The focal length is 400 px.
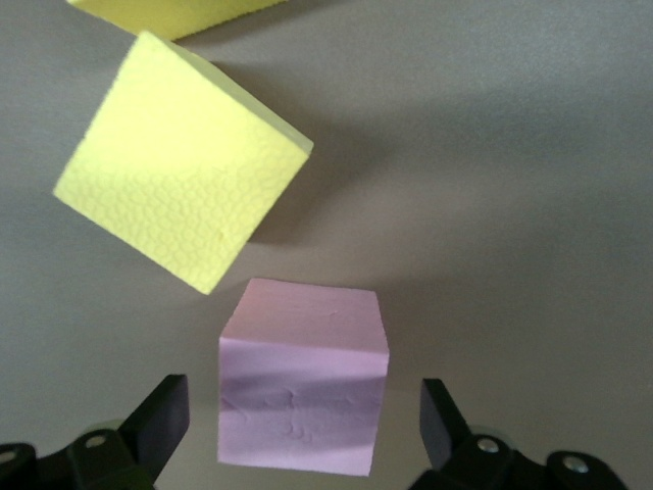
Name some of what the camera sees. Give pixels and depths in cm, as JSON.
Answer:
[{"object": "yellow block", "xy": [179, 168], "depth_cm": 12.2}]

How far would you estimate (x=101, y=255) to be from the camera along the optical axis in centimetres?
19.8

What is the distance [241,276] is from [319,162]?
0.069 metres

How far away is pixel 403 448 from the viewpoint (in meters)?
0.232

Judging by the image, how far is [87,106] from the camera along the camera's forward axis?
0.581ft

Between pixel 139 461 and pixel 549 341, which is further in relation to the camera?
pixel 549 341

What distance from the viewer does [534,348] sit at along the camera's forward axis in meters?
0.210

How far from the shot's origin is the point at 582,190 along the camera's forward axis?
0.185 meters

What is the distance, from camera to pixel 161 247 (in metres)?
0.130

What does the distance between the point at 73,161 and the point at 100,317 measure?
0.115 meters

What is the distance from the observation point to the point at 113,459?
0.096 metres

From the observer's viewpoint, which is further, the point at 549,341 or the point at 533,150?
the point at 549,341

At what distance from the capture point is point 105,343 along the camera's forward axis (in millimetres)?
213

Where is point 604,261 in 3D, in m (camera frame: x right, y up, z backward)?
(0.137, -0.006, -0.196)

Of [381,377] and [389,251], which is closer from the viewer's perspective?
[381,377]

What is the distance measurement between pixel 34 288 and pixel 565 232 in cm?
27.0

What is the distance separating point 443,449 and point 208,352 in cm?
13.8

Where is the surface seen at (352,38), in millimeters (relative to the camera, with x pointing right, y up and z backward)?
(10, 90, -167)
